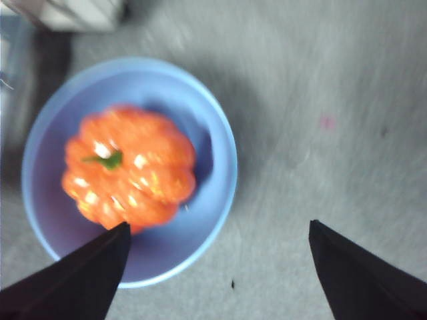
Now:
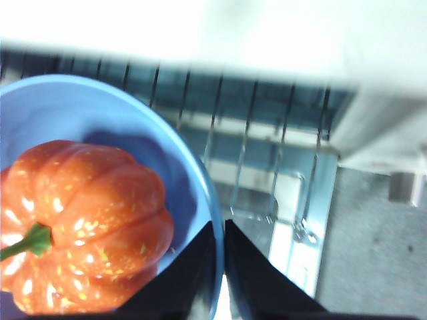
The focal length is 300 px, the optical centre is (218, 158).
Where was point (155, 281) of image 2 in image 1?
on the gripper
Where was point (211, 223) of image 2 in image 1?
on the gripper
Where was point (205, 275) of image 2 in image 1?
on the gripper
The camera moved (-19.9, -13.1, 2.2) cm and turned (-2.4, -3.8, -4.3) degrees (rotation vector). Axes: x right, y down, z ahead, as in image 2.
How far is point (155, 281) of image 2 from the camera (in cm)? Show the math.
Same point in image 1: it moves with the camera, so can't triangulate
Estimated depth ≈ 7.8 cm
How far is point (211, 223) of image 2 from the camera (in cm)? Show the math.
Same point in image 1: it moves with the camera, so can't triangulate
Estimated depth ≈ 11.9 cm
